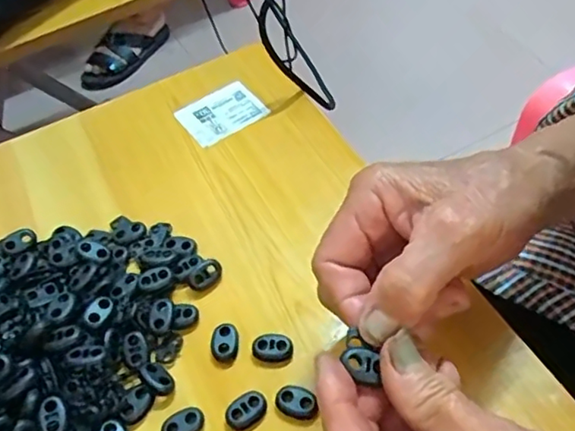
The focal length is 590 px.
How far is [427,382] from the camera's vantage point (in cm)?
22.9

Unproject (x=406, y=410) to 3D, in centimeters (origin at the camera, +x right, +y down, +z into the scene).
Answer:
(4.6, 7.5, 22.6)

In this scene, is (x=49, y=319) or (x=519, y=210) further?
(x=49, y=319)

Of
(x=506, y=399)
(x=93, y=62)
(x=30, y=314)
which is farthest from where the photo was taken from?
(x=93, y=62)

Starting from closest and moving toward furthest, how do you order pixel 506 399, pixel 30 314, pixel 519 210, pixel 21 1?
pixel 519 210, pixel 506 399, pixel 30 314, pixel 21 1

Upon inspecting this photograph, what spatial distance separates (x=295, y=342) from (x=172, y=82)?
261 mm

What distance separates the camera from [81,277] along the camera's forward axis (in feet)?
1.13

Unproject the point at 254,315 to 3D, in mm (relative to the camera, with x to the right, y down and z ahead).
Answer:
(-19, 57, 334)

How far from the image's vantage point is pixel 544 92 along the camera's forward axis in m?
0.43

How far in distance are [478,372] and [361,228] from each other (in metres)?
0.11

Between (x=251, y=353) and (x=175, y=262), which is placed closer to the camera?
(x=251, y=353)

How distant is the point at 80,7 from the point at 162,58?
794 millimetres

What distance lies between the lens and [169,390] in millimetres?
308

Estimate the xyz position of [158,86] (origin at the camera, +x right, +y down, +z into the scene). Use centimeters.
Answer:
(-10.6, -10.5, 48.1)

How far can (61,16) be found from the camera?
1.794 ft

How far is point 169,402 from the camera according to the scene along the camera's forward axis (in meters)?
0.31

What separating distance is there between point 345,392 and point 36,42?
464 mm

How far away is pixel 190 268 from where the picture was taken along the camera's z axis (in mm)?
354

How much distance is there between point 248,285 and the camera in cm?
35.0

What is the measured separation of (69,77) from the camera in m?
1.27

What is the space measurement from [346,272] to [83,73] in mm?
1154

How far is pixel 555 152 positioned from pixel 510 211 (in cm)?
5.7

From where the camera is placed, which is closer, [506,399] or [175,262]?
[506,399]
